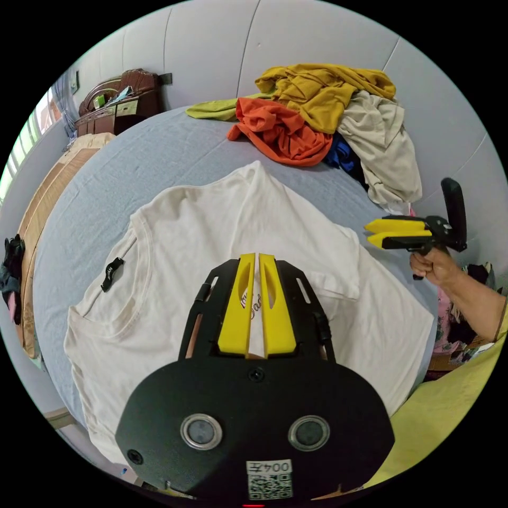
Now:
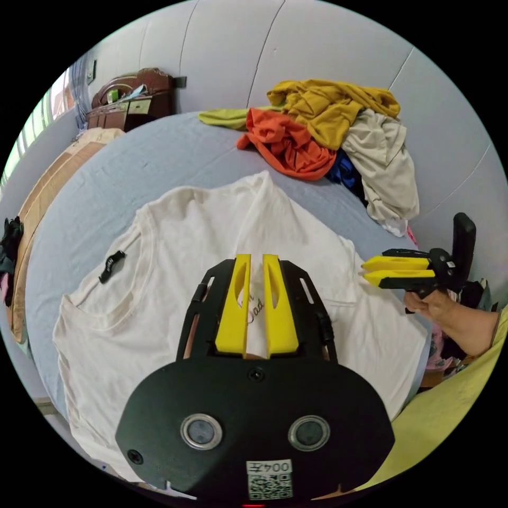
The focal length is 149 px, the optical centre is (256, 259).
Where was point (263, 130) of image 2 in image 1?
[253, 120]
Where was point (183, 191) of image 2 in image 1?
[174, 191]
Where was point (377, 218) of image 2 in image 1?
[378, 202]
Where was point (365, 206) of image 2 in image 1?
[366, 189]
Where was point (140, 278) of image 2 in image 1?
[140, 283]
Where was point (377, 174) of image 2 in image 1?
[376, 157]
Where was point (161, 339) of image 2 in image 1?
[165, 341]
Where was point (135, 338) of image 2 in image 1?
[141, 341]
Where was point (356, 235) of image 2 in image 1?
[358, 221]
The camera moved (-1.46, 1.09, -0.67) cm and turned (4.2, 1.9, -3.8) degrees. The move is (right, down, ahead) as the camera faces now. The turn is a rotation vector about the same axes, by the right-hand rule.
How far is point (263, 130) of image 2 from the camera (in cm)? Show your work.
Same point in image 1: (253, 120)
Lens distortion: too large to triangulate
Depth ≈ 35.4 cm
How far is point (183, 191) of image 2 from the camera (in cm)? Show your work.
Same point in image 1: (174, 191)
Lens distortion: too large to triangulate
Depth ≈ 27.8 cm
